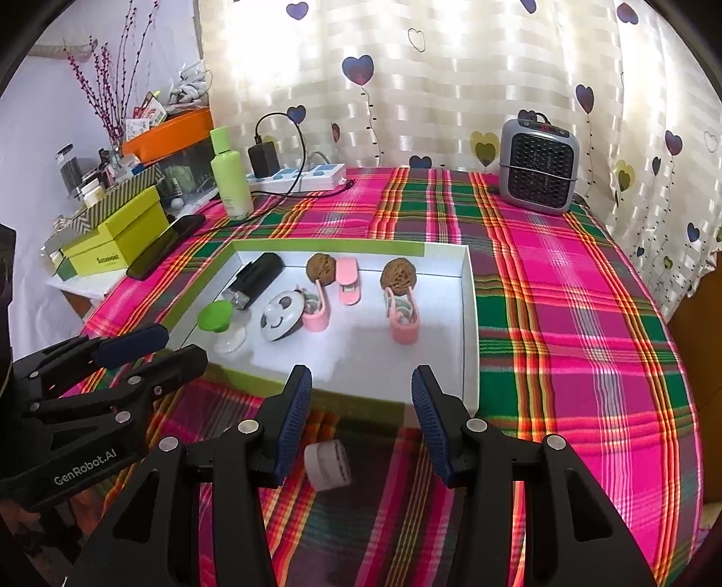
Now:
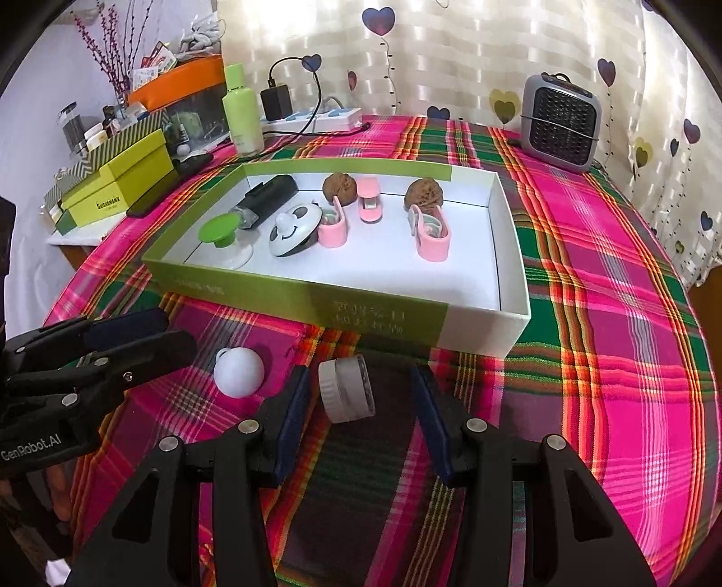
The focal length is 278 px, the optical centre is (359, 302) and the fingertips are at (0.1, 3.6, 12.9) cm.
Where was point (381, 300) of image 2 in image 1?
[352, 399]
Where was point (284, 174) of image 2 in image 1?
[271, 251]
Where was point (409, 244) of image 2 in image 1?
[384, 326]
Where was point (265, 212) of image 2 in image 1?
[255, 292]
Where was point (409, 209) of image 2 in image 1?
[384, 291]
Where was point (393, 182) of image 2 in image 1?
[370, 260]
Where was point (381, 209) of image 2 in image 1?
[359, 291]
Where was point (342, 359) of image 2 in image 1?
[323, 443]
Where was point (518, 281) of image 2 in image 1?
[474, 370]
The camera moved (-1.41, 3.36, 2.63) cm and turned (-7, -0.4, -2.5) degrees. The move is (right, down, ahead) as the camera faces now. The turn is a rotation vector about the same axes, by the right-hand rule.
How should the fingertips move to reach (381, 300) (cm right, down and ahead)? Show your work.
Match in image 1: (352, 399)
Lens distortion: too large to triangulate
Depth ≈ 11.7 cm
Right of the camera = (x − centre x) × depth / focal length = (381 − 359) × 11.7 / 278 = 0.9 cm
Down from the camera = (y − centre y) × depth / focal length = (300 − 302) × 11.7 / 278 = -0.1 cm
From the fingertips = (right, down, depth) − fingertips = (0.9, -0.1, 11.7) − (0.1, 3.6, 12.9) = (0.8, -3.7, -1.2) cm
Is that point where the fingertips would close? no
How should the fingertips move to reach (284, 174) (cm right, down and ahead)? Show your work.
Match in image 1: (271, 251)
Lens distortion: too large to triangulate
Depth ≈ 23.8 cm
Right of the camera ≈ -7.1 cm
Down from the camera ≈ -12.3 cm
From the fingertips = (right, down, depth) − fingertips = (-7.1, -12.3, 23.8) − (0.1, 3.6, 12.9) = (-7.2, -15.9, 10.9) cm
Is that point where the fingertips would close? no
